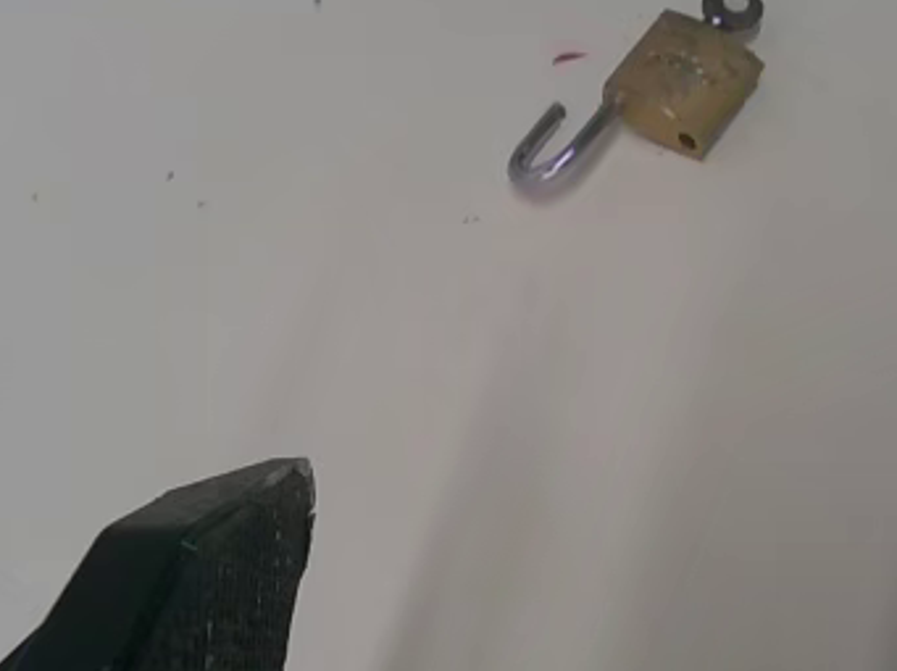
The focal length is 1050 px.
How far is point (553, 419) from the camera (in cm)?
18.4
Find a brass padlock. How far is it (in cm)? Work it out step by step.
Position in the image: (685, 82)
Edge pixels: (619, 69), (692, 156)
Apparent span = √((692 − 619)² + (156 − 69)²) = 114 px
True span ≈ 2.3 cm
Distance = focal length × true span ÷ apparent span = 1050 × 2.3 ÷ 114 = 21.2 cm
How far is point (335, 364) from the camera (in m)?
0.198
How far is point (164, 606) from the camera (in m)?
0.068
